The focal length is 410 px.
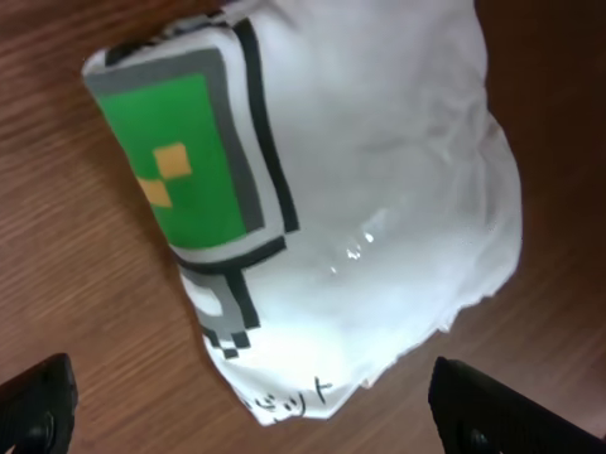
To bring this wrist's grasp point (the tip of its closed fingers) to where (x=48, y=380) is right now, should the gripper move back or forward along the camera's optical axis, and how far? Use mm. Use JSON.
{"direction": "back", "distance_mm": 17}

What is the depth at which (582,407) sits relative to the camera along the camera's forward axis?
1.398ft

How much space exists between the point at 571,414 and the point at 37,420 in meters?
0.480

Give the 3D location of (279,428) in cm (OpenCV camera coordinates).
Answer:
(-1.3, 10.7, 21.7)

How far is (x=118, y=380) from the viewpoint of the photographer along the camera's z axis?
160 millimetres

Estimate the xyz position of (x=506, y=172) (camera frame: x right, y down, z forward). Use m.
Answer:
(0.093, -0.025, 0.197)

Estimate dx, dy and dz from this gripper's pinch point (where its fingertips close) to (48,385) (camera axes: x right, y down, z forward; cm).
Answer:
(-4.1, -0.3, -1.7)

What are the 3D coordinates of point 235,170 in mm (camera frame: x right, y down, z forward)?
(-21, -17, 125)

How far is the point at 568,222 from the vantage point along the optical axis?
306 mm

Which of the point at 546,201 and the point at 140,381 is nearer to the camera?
the point at 140,381

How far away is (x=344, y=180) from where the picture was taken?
15.1 centimetres

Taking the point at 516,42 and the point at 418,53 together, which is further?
the point at 516,42

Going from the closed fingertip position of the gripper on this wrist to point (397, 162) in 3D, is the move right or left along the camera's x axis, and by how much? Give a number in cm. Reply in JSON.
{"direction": "right", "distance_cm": 4.5}

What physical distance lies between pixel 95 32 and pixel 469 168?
0.503ft

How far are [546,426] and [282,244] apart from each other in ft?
0.305

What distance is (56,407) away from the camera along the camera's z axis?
0.263 ft

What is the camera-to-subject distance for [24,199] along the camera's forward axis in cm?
12.5

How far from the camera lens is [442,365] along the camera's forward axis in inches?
3.76

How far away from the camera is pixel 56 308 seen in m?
0.139

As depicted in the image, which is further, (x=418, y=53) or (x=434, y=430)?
(x=434, y=430)

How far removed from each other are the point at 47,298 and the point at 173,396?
0.236 feet

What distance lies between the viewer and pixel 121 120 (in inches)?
4.26

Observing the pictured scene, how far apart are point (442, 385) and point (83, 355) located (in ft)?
0.421

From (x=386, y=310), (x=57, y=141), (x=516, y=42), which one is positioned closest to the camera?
(x=57, y=141)

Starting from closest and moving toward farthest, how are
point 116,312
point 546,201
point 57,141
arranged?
point 57,141, point 116,312, point 546,201

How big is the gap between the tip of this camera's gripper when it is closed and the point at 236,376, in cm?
8.7
